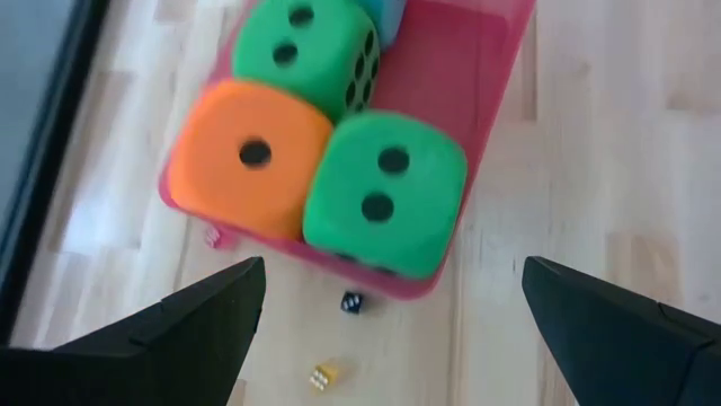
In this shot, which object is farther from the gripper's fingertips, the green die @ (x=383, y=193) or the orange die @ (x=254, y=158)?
The orange die.
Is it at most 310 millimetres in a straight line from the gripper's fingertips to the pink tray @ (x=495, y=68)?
Yes.
